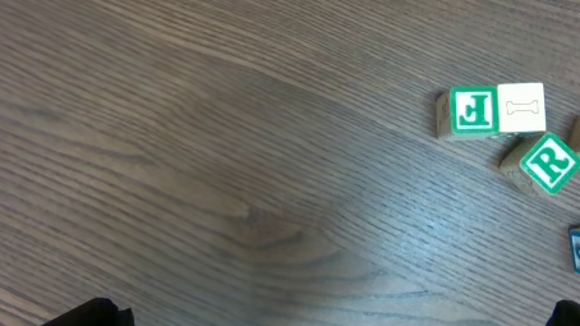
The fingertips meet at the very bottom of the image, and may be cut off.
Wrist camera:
Is the white cube seen at (521,109) still farther away than 0.3 m along the line the tool tip is pointing?
Answer:
no
Gripper needs to go left or right to reach the white cube seen at (521,109)?
Answer:
right
